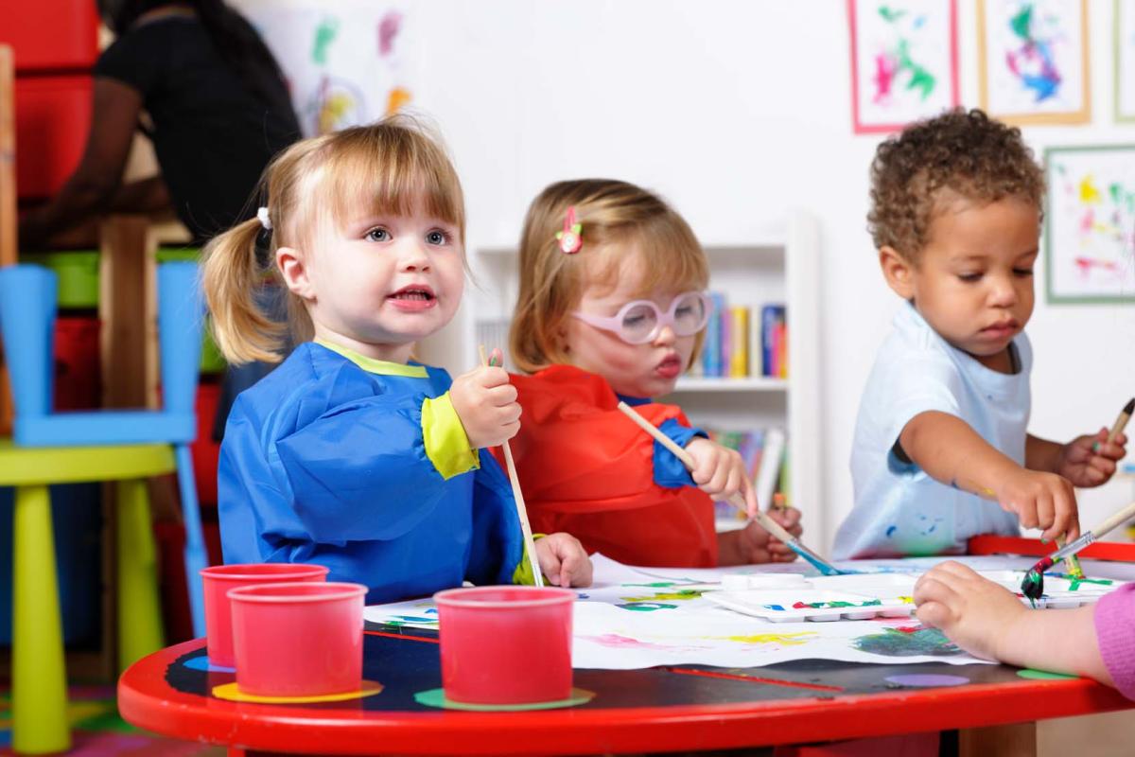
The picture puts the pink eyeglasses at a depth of 2.08 m.
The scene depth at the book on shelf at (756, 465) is 3.64 m.
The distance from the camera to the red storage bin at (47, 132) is 3.66 m.
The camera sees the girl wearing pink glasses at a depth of 2.09 m.
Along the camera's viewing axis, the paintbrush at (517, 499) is 1.55 m out.
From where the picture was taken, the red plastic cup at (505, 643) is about 1.28 m away.
